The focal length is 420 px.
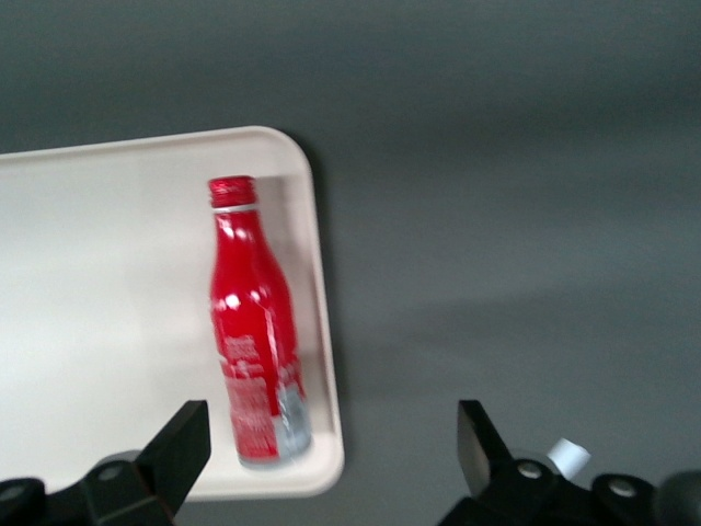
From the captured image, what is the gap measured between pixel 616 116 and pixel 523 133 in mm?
59

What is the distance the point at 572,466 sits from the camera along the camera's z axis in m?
0.31

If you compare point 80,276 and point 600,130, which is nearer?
point 600,130

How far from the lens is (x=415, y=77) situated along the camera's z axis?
0.27 m

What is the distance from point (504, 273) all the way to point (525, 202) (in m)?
0.05

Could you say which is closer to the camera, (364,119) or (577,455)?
(364,119)

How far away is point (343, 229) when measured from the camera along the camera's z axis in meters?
0.29

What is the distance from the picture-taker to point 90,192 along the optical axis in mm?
291

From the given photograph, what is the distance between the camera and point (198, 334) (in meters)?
0.31

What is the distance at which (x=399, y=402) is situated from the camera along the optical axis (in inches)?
12.18

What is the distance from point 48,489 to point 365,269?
311mm

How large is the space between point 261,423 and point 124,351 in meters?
0.13

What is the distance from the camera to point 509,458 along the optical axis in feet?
0.34

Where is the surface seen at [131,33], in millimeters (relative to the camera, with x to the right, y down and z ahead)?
(-145, -149, 271)

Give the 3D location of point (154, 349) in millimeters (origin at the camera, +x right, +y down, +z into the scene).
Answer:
(-148, 63, 311)

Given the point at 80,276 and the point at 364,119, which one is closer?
the point at 364,119

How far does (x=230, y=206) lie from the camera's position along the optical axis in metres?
0.25

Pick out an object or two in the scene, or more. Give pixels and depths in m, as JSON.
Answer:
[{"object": "bottle", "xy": [250, 330], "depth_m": 0.258}]
